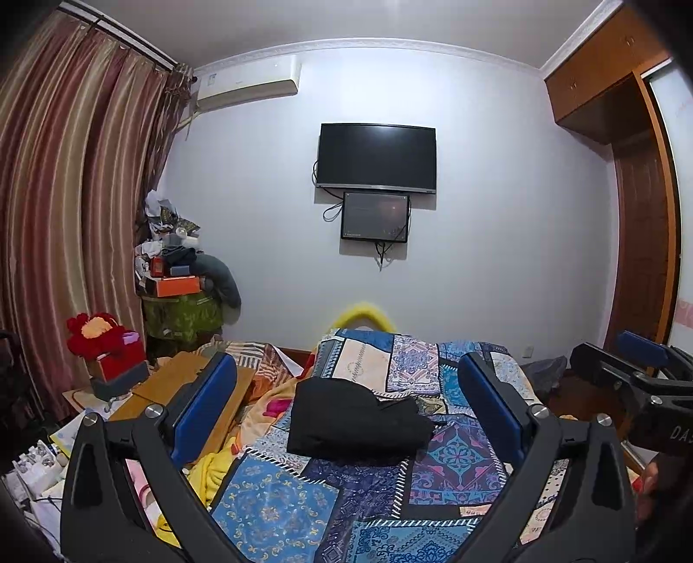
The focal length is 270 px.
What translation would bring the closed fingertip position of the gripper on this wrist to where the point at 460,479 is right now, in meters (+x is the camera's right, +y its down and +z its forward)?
(0.202, 0.324, 0.215)

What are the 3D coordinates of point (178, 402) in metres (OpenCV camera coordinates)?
(-0.058, 0.042, 0.071)

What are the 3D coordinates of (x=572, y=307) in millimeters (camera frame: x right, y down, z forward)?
(1749, 219, 1509)

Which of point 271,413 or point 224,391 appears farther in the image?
point 271,413

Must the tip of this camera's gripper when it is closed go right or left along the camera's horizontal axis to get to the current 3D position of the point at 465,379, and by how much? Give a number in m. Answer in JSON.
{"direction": "right", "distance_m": 0.051}

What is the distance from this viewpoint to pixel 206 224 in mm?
1711

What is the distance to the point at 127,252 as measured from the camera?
129.4 centimetres

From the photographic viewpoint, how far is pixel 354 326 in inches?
66.76

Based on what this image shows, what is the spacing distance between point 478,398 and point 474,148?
1817 millimetres

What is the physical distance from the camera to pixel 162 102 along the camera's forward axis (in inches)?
52.23

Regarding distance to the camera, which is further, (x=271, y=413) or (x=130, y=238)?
(x=130, y=238)

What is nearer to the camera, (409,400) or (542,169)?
(409,400)

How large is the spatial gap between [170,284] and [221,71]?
5.408 feet

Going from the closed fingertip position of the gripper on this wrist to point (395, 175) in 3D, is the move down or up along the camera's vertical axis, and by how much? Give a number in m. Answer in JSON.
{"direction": "up", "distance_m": 0.656}

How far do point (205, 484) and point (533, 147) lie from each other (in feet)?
7.626

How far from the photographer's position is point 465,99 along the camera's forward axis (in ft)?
4.595

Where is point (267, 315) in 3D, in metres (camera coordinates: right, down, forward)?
(-0.554, 0.247, 1.765)

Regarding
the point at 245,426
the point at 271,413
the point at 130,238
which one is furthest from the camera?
the point at 130,238

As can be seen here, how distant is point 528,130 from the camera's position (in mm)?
1375

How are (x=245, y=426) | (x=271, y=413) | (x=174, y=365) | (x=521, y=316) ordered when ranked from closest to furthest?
1. (x=245, y=426)
2. (x=271, y=413)
3. (x=174, y=365)
4. (x=521, y=316)

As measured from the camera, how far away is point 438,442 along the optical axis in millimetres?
450

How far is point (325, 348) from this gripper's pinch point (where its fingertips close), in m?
0.746

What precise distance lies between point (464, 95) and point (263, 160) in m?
1.478

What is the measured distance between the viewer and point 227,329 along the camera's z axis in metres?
1.815

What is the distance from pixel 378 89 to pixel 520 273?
1571 millimetres

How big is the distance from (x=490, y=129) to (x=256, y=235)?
1.775m

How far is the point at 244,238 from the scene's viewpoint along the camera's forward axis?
5.579ft
